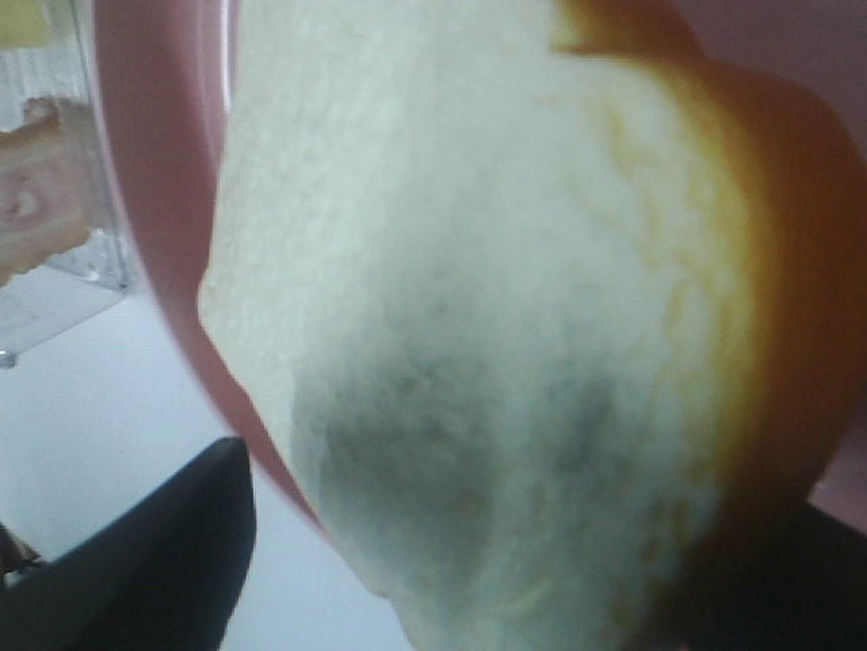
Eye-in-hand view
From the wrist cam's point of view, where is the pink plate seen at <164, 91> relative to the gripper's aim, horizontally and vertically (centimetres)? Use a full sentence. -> The horizontal and vertical correction to target the pink plate seen at <164, 91> is 6.6 cm left and 6.0 cm up.
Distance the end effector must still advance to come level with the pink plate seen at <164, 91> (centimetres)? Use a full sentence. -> Moving straight along its axis, the tool tip reaches the level of the pink plate seen at <164, 91> after 7.8 cm.
